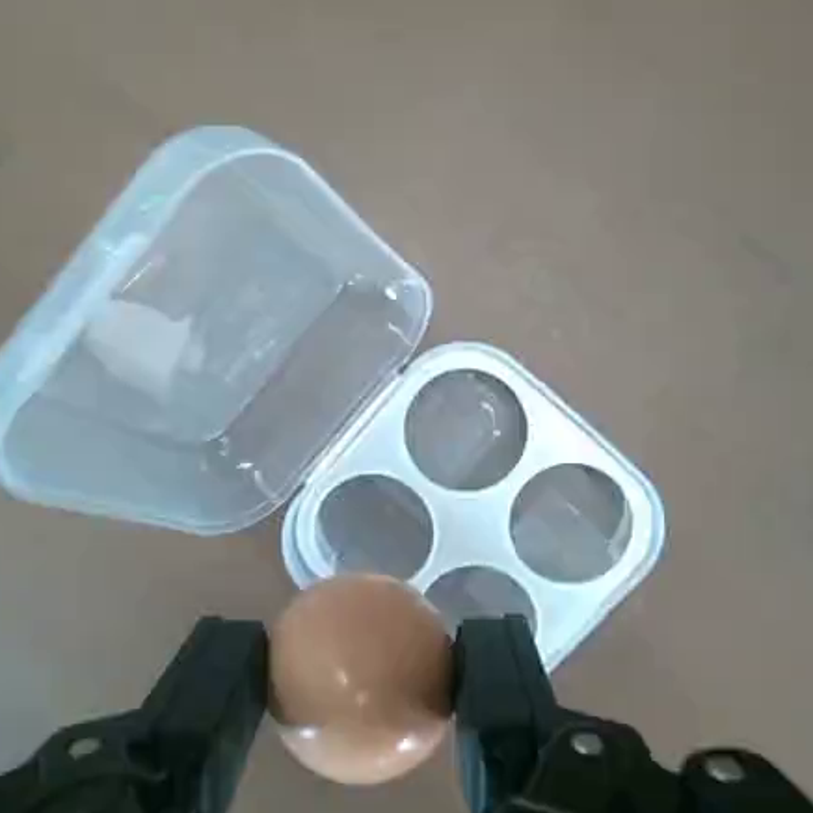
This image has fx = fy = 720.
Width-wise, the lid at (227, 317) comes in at 10.2 cm.
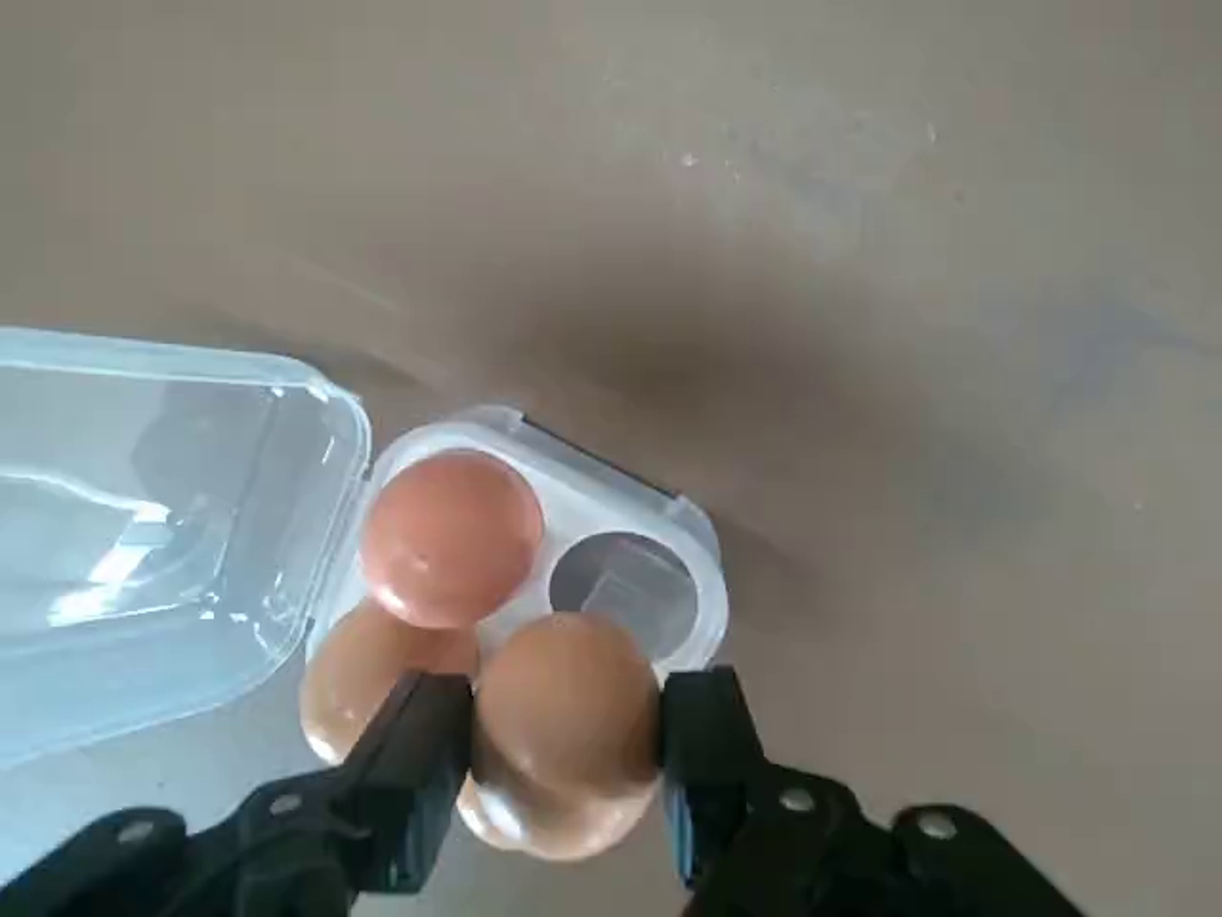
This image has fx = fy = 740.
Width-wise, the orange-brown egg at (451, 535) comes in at 4.0 cm.
